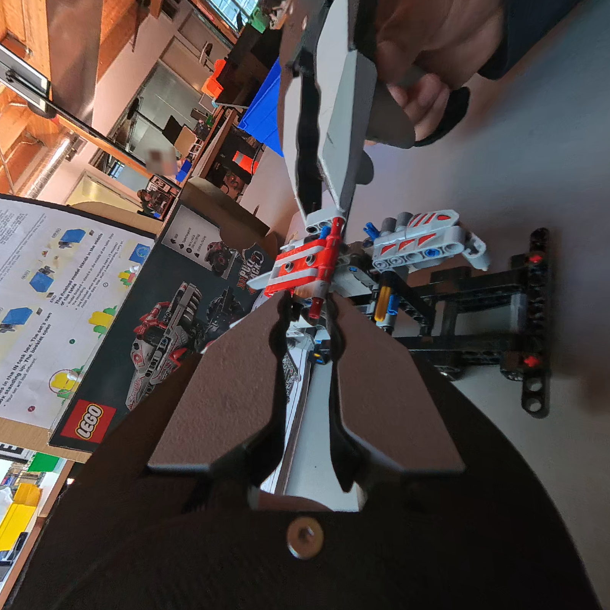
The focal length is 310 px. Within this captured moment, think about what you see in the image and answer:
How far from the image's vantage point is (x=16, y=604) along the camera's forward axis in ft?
0.14

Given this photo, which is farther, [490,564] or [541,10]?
[541,10]

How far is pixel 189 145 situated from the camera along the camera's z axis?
180.67 inches

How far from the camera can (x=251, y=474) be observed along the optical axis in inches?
2.69

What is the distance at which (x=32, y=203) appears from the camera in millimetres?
476

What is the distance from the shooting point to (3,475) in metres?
3.00

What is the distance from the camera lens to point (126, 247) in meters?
0.47

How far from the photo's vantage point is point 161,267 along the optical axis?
0.32 m

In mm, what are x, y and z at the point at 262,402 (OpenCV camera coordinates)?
(-11, 26, 77)

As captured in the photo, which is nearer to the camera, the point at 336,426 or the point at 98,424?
the point at 336,426

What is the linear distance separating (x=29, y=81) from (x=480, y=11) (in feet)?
8.11

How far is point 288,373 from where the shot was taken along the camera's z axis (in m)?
0.27

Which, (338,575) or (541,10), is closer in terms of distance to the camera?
(338,575)

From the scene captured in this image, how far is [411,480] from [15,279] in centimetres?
54.8

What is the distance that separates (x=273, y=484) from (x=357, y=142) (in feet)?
0.72

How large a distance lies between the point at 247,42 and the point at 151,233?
4061mm

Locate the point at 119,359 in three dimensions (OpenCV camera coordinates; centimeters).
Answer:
(-16.9, 5.1, 27.8)

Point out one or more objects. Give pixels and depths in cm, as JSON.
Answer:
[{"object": "printed sheet", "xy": [22, 294], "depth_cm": 41.0}, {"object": "red panel", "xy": [299, 266], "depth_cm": 15.4}]
